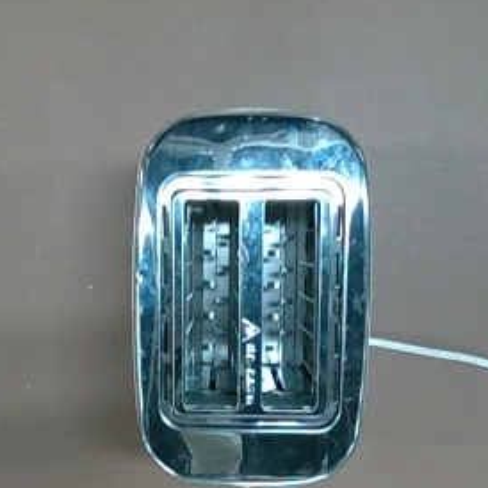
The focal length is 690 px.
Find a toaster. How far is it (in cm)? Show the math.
Location: (255, 303)
Edges: (252, 111), (252, 487)
Size in pixels = 487 - 111 = 376 px
True size ~ 24.7 cm
Distance = focal length * true size / size in pixels = 690 * 24.7 / 376 = 45.3 cm
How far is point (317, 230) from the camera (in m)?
0.45
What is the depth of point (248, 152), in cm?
43.6
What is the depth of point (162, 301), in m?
0.45
